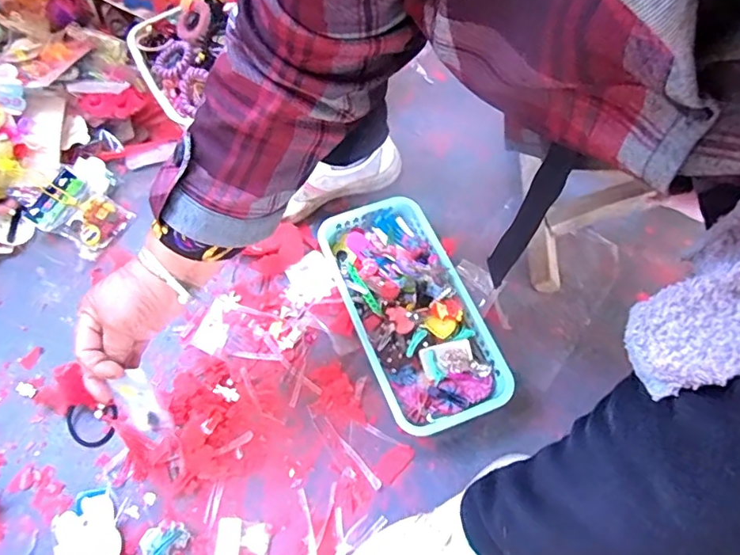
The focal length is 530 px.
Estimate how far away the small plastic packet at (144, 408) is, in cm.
44.9
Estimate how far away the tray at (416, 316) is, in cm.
59.1
